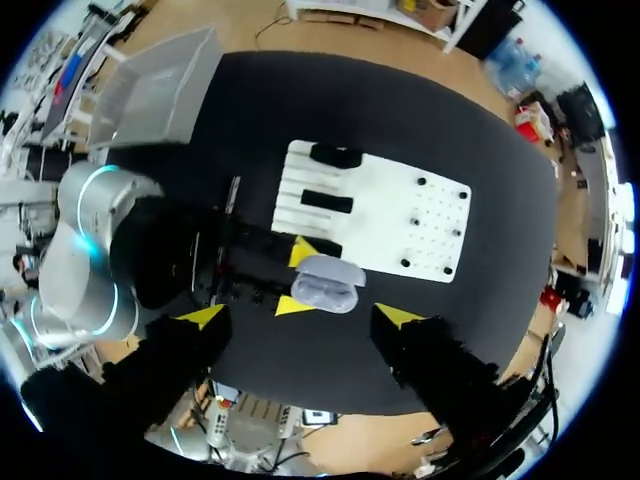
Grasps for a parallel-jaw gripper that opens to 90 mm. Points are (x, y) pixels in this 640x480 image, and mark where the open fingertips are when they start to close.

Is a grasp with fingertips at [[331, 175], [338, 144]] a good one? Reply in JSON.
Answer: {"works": true}

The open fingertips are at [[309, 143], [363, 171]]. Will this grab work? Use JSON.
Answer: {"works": true}

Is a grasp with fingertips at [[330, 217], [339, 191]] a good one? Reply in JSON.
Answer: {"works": false, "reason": "blocked"}

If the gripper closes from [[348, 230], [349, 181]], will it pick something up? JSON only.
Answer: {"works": true}

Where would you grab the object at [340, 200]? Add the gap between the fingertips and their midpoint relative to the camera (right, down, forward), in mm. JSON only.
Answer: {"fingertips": [[296, 190], [356, 216]], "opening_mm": 87, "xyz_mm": [25, -40, 279]}

